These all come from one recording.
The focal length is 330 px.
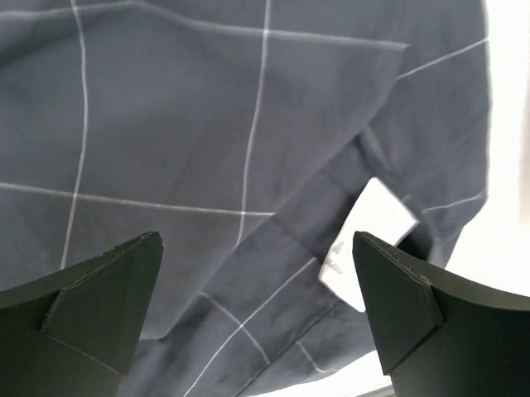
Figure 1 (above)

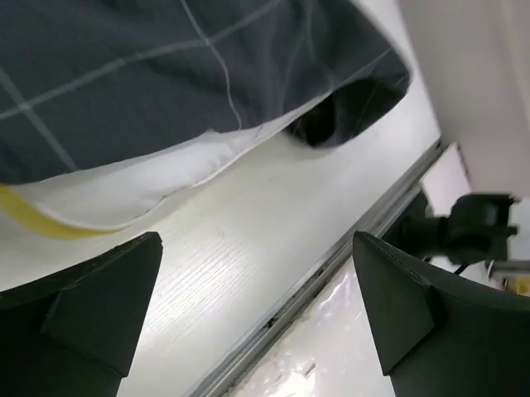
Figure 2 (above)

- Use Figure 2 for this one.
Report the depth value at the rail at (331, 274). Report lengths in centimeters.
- roughly 40.7cm
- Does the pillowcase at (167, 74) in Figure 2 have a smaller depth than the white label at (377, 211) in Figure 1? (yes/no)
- yes
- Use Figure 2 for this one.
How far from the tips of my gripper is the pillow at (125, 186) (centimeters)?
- roughly 7.8cm
